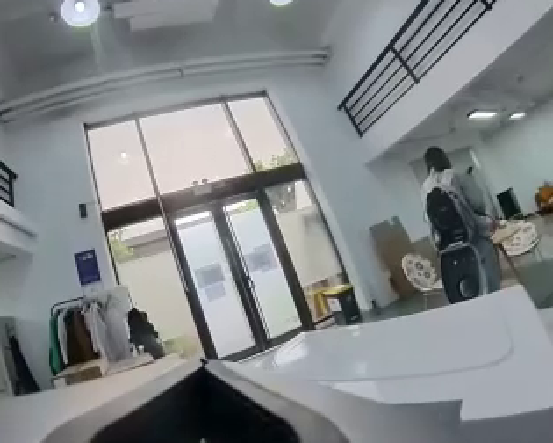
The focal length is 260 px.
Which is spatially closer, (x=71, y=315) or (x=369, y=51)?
(x=71, y=315)

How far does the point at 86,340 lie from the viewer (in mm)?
2252

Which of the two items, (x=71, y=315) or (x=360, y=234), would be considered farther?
(x=360, y=234)

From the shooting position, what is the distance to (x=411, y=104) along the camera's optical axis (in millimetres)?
3856

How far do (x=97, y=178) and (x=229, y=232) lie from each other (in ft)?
7.28

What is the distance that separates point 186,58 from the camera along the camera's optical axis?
4029 mm

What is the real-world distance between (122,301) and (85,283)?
63.2 cm

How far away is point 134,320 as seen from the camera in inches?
106.45

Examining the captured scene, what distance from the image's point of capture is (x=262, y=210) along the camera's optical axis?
4270 millimetres

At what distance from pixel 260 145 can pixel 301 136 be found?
28.26 inches

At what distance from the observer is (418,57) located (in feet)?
11.44

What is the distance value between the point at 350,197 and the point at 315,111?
1.75 m

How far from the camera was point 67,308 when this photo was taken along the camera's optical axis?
2.36m

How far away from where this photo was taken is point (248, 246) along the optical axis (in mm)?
4036

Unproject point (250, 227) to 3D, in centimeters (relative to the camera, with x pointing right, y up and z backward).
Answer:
(-40.4, -9.4, -414.2)

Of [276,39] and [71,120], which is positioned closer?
[71,120]

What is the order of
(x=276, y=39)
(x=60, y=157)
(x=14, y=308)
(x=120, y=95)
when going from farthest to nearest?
1. (x=276, y=39)
2. (x=120, y=95)
3. (x=60, y=157)
4. (x=14, y=308)

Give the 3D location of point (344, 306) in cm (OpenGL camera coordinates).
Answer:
(103.2, -122.9, -385.4)

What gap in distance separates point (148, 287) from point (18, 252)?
1863 millimetres

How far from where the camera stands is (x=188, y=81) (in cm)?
424.8

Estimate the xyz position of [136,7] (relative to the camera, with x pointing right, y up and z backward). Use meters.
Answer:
(-1.798, 3.098, -2.848)

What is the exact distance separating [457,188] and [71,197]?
14.106 ft

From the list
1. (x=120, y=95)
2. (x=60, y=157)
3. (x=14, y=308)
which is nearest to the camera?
(x=14, y=308)
